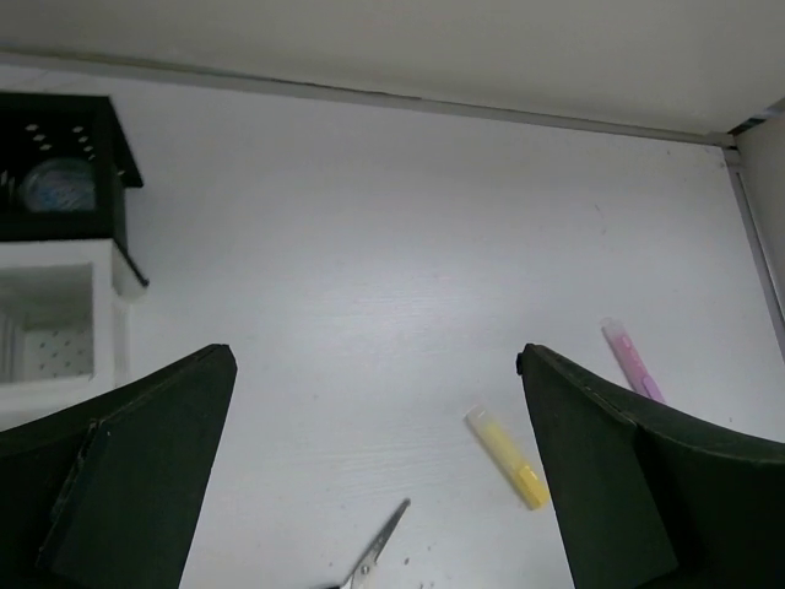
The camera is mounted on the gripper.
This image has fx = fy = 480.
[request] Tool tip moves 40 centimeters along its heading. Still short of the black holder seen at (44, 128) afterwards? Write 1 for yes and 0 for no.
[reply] 0
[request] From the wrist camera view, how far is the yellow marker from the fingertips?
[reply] Something like 38.3 centimeters.
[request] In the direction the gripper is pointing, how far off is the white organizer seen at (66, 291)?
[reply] Looks like 14.5 centimeters.
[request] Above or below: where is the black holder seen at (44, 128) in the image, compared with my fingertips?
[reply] The black holder seen at (44, 128) appears above the fingertips in the image.
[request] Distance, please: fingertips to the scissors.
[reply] Something like 35.7 centimeters.
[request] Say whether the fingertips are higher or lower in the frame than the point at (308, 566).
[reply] In the frame, the fingertips appear higher than the point at (308, 566).
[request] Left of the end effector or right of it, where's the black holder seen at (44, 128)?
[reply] From what I can see, left.
